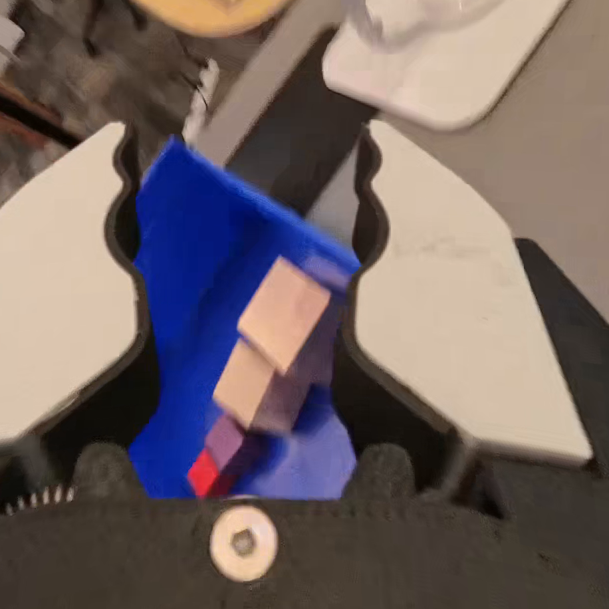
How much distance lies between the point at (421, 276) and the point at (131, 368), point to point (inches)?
1.8 inches

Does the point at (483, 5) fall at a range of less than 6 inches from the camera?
No

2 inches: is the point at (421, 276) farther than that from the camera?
Yes

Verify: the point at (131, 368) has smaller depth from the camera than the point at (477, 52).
Yes

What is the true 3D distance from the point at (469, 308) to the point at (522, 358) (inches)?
0.4 inches

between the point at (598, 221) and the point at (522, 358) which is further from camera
The point at (598, 221)

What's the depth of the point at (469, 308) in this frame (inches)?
3.2 inches

